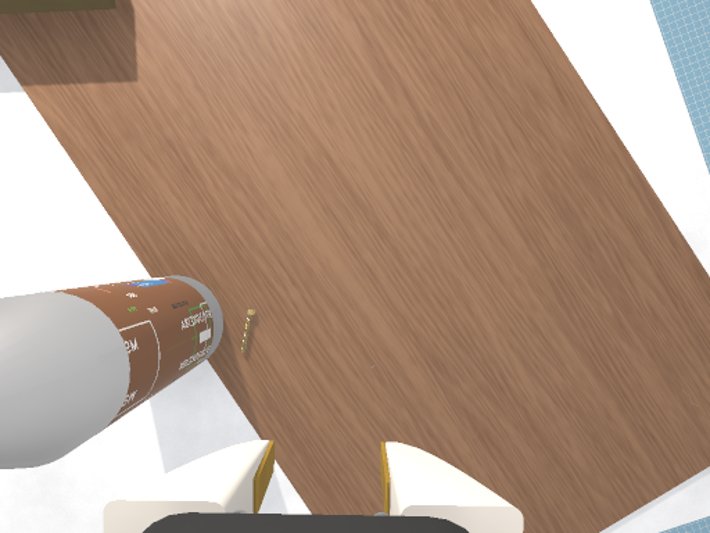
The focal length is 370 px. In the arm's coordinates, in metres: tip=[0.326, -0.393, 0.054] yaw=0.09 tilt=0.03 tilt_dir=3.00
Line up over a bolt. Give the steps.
Bolt: at (247, 328)
Spot straight below the gripper: (343, 374)
Gap right in the picture ≈ -0.062 m
Gap up in the picture ≈ 0.029 m
Picture right, in the arm's axes = (cos(yaw), sin(yaw)) = (cos(0.09), sin(0.09)) = (0.996, 0.090)
Picture up, in the arm's axes = (-sin(yaw), cos(yaw)) = (-0.090, 0.996)
Move = gap right × picture right + gap up × picture up = -0.062 × (0.996, 0.090) + 0.029 × (-0.090, 0.996) = (-0.064, 0.023) m
Goal = tip + move = (0.326, -0.393) + (-0.064, 0.023) = (0.262, -0.370) m
Distance to move = √((-0.064)² + 0.023²) = 0.068 m
Lined up before moving (within 0.02 m)? 0.068 ≥ 0.02, so no
